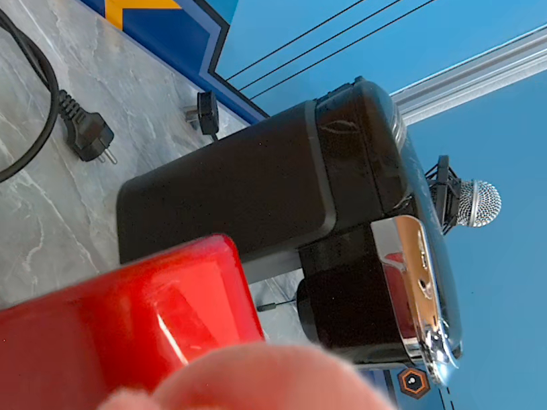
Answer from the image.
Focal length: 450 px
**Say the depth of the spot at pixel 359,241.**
31.9 centimetres

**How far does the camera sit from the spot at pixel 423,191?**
33.1 centimetres

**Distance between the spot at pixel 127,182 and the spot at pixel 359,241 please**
22.2 centimetres

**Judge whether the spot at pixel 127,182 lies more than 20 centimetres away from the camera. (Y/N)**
Y

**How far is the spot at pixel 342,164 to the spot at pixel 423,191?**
5.5 centimetres

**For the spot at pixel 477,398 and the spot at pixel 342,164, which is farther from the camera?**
The spot at pixel 477,398

